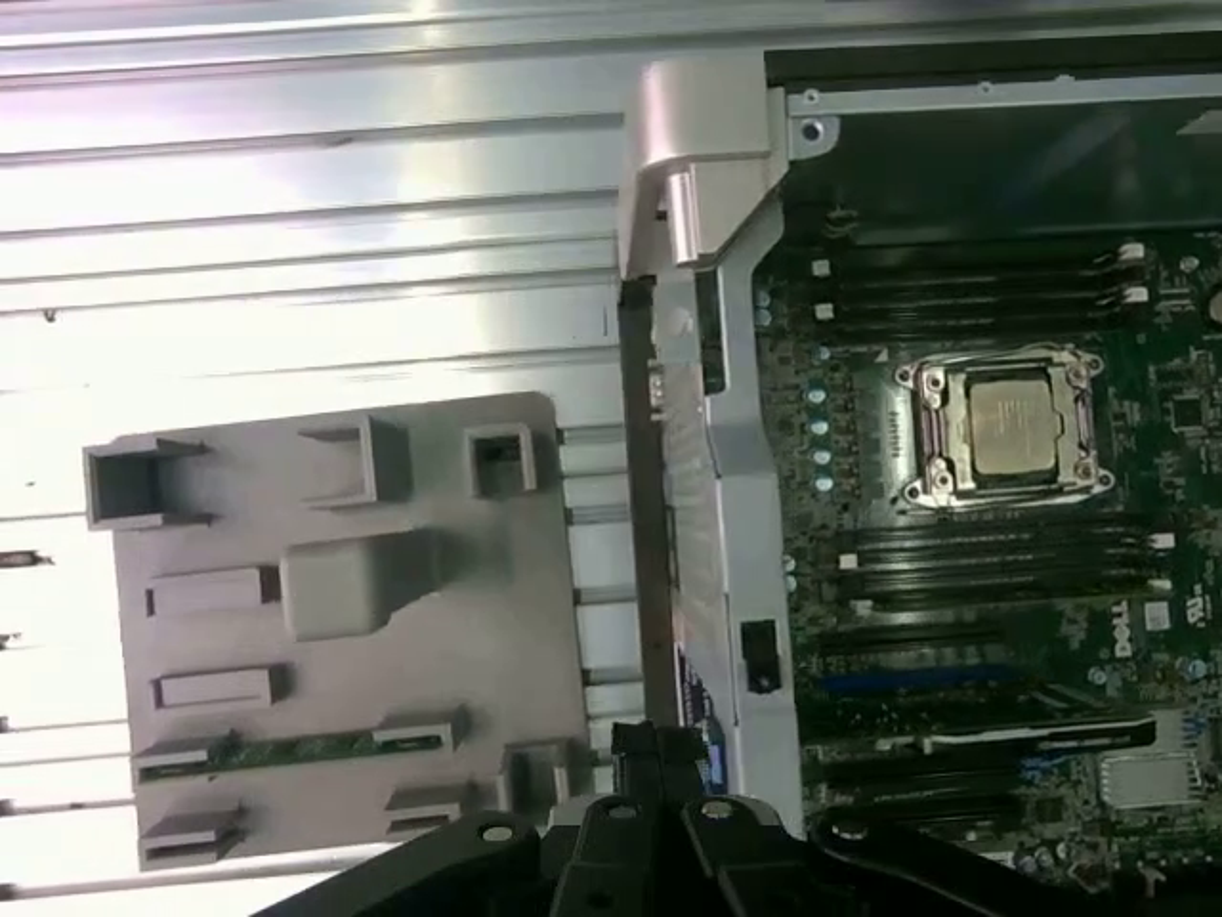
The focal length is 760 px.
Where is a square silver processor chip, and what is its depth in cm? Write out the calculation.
Pixel: (1007, 415)
Endpoints: (916, 436), (1093, 421)
Size in pixels = √((1093 - 916)² + (436 - 421)²) = 178 px
Actual size ≈ 8.7 cm
Distance = focal length × actual size / size in pixels = 760 × 8.7 / 178 = 37.1 cm
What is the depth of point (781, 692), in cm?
20.4
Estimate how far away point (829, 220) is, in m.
0.328
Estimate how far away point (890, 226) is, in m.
0.346
